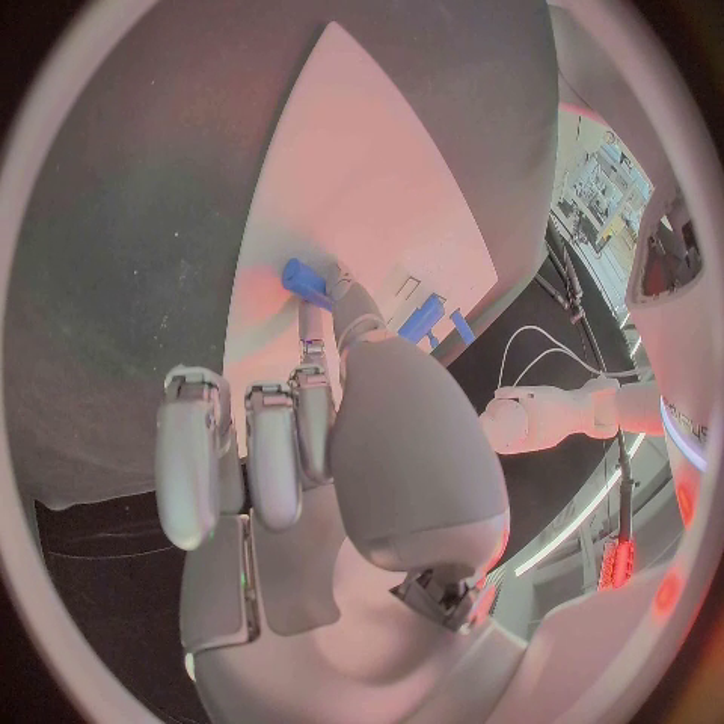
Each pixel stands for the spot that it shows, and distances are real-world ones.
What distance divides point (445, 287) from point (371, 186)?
0.523 ft

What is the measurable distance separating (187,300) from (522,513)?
1302mm

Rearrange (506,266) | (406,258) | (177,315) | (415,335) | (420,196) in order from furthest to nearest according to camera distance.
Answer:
(506,266) → (415,335) → (406,258) → (420,196) → (177,315)

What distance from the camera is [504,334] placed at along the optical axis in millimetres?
629

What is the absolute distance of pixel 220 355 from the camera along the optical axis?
0.421ft

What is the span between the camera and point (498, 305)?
476 mm

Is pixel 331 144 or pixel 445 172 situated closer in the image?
pixel 331 144

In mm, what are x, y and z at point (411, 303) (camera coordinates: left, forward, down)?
(-51, 179, -42)

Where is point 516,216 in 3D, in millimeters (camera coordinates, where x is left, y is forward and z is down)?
(-208, 188, -149)

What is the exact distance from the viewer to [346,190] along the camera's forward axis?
0.292 feet

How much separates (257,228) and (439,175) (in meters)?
0.113

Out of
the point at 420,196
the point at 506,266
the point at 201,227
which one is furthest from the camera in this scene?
the point at 506,266

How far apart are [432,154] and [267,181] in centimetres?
9.2

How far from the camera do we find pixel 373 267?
141 mm

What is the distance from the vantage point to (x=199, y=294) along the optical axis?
0.294ft

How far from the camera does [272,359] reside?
0.160m

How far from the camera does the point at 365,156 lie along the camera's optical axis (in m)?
0.079

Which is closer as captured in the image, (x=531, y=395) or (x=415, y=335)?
(x=415, y=335)

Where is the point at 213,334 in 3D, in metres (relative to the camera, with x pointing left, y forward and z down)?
(0.091, 0.113, -0.014)

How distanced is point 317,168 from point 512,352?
80.5 centimetres

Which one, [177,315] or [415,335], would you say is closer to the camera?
[177,315]

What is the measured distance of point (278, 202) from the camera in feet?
0.254

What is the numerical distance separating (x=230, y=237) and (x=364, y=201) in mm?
71
